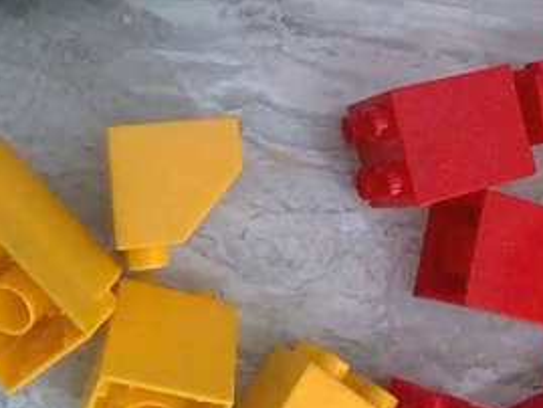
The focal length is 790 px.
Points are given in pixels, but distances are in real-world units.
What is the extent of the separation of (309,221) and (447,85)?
56 mm

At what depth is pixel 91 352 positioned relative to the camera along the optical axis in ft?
0.704

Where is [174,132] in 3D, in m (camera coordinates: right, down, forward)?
(-0.023, -0.017, 0.190)

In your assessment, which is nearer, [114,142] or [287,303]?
[114,142]

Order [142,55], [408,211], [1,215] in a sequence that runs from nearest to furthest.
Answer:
[1,215], [142,55], [408,211]

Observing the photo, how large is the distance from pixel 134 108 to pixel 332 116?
0.058 m

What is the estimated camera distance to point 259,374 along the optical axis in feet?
0.722

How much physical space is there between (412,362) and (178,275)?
0.243ft

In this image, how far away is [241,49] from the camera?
227 millimetres

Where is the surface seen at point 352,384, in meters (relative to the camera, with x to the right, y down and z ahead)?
(0.021, 0.046, 0.209)

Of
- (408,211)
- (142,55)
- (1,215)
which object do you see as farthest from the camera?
(408,211)

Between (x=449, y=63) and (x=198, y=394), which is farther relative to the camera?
(x=449, y=63)

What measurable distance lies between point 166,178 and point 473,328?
111mm

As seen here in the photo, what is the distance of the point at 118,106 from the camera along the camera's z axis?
0.714 ft

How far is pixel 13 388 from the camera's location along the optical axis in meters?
0.193

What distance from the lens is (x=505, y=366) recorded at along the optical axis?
0.809ft

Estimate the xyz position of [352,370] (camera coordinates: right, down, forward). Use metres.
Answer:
(0.023, 0.047, 0.233)

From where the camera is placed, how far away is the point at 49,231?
0.602 feet

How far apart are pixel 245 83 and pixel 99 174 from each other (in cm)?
4.8

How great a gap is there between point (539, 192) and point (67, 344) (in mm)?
152

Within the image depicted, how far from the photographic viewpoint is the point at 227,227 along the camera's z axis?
0.738 ft

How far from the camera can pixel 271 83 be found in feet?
0.751

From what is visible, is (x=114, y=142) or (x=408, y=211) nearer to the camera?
(x=114, y=142)
